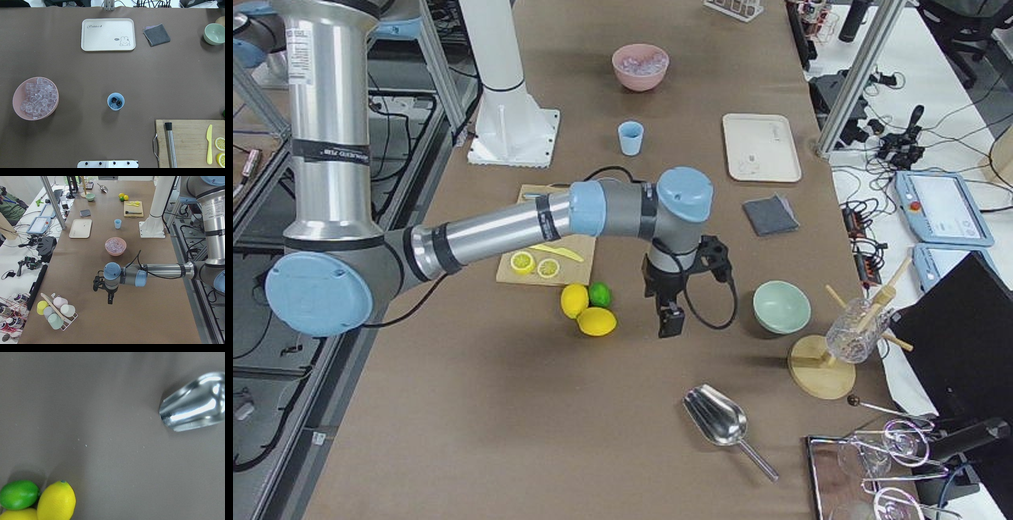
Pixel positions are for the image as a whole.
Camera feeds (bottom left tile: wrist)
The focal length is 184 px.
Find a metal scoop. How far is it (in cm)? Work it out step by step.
Pixel: (202, 403)
Edges: (190, 382), (212, 424)
Span in the image = √((212 − 190)² + (424 − 382)²) = 47 px
True span ≈ 9.3 cm
Depth = focal length × true span ÷ span in the image = 184 × 9.3 ÷ 47 = 36.4 cm
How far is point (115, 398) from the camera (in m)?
0.365
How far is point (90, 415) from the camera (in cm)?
36.5
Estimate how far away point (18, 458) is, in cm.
36.4
